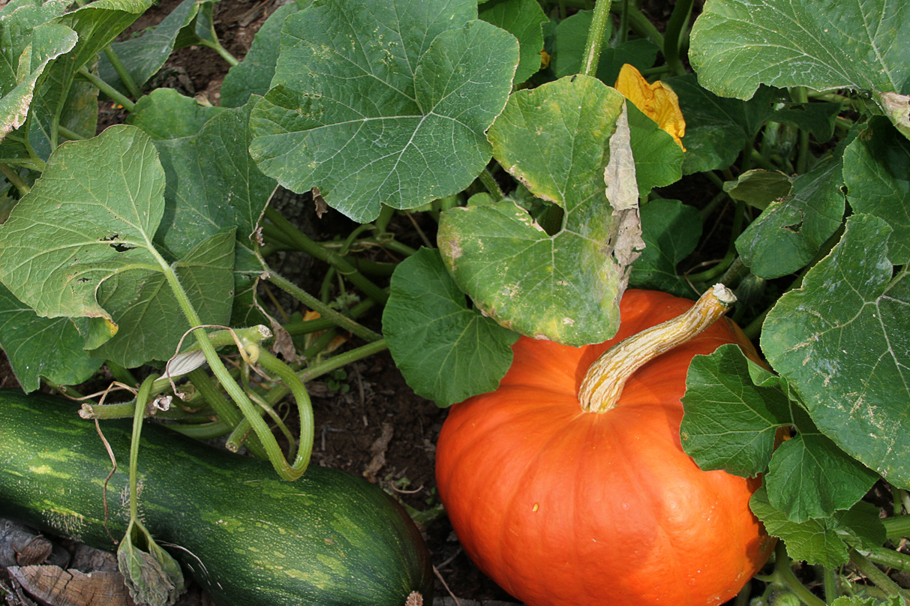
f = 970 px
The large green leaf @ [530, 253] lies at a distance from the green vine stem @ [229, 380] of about 8.9 in.
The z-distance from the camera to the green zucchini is 30.5 in.
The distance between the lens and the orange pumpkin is 27.4 in.
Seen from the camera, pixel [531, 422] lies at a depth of 29.5 in.
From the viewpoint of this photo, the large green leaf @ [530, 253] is 26.4 in away.
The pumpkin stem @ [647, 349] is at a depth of 27.5 in.
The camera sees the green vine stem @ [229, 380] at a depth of 26.5 in.
